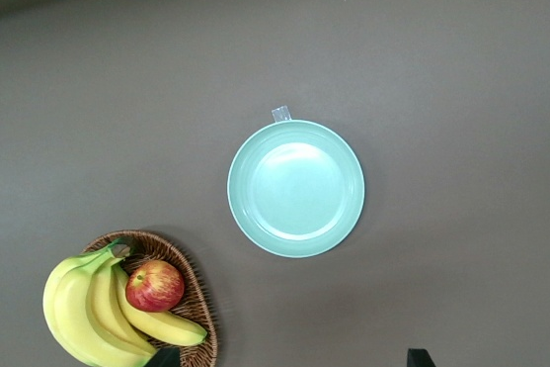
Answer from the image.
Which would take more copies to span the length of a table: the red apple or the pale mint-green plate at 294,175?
The red apple
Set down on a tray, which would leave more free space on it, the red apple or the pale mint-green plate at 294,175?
The red apple
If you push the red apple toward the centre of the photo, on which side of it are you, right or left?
Left
